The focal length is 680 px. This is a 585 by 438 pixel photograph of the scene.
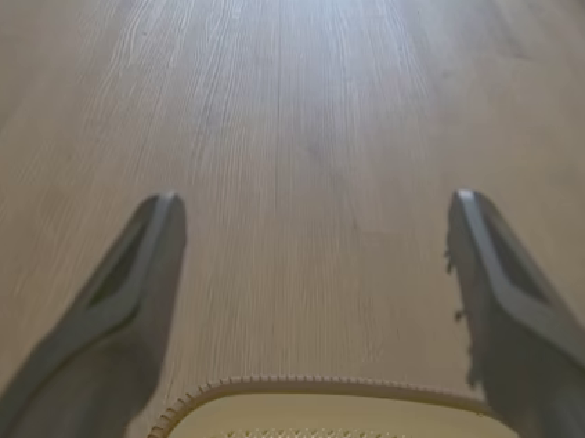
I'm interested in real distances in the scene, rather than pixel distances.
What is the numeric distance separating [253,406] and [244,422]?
1.6cm

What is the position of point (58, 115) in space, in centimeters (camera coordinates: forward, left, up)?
(96.3, 32.7, 14.6)

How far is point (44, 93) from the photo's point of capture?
993 mm

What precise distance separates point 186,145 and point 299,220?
0.669ft

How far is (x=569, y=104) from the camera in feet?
4.082

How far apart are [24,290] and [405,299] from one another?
413 millimetres

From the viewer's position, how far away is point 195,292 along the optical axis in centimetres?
75.9

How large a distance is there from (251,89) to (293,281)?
0.418 metres

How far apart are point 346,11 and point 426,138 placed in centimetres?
44.8

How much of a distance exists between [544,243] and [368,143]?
0.294 metres

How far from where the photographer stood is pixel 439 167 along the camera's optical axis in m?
1.015

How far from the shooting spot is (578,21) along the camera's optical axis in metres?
1.581

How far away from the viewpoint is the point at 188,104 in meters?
1.030

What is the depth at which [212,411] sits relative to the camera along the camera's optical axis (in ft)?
1.616

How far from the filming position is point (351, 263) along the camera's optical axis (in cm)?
83.6

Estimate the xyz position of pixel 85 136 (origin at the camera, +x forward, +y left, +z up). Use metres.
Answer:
(0.935, 0.281, 0.113)

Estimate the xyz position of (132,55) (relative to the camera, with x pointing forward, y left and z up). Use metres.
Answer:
(1.109, 0.263, 0.266)

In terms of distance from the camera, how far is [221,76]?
1.109 metres
